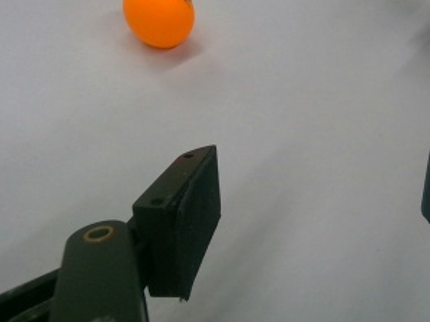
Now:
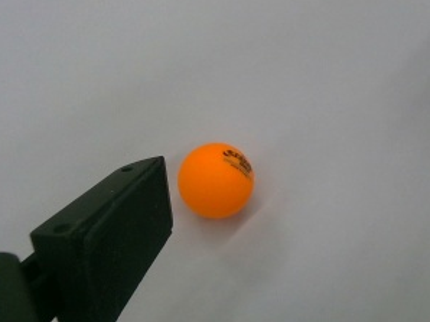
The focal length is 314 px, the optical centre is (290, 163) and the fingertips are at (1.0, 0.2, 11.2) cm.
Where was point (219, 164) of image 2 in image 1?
out of view
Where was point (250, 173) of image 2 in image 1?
[190, 2]
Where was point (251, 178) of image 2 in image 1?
[191, 8]
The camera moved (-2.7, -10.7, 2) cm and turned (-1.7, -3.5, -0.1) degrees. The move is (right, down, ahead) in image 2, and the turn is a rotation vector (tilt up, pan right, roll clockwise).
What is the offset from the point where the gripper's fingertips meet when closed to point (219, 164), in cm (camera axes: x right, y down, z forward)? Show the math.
Match in image 1: out of view, so can't triangulate
Depth ≈ 15.6 cm
Right of the camera = (x − centre x) × depth / focal length = (219 − 290) × 15.6 / 314 = -3.5 cm
Down from the camera = (y − centre y) × depth / focal length = (164 − 163) × 15.6 / 314 = 0.0 cm
Offset = (right, down, depth) − fingertips = (-3.5, 0.0, 15.6) − (1.0, 0.2, 11.2) = (-4.5, -0.2, 4.4) cm
Is that point where the fingertips would close? no
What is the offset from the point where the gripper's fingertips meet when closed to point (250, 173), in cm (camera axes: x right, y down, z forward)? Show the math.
Match in image 1: (190, 2)
Lens distortion: small
Corrected for the turn = (190, 2) rotated by (1.7, 3.5, 0.1) degrees = (210, -7)
Shift in y = -7 − 173 = -180 px
Pixels from centre = -7 − 163 = -170 px
Depth = (focal length × move down − pixels from centre × move ahead) / shift = (314 × (-10.7) − (-170) × 2) / (-180) = (-3359.8 − (-340)) / (-180) = -3019.8 / (-180) = 16.8 cm
Right of the camera = (x − centre x) × depth / focal length = (250 − 290) × 16.8 / 314 = -2.1 cm
Down from the camera = (y − centre y) × depth / focal length = (173 − 163) × 16.8 / 314 = 0.5 cm
Offset = (right, down, depth) − fingertips = (-2.1, 0.5, 16.8) − (1.0, 0.2, 11.2) = (-3.1, 0.3, 5.6) cm
Is that point where the fingertips would close? no
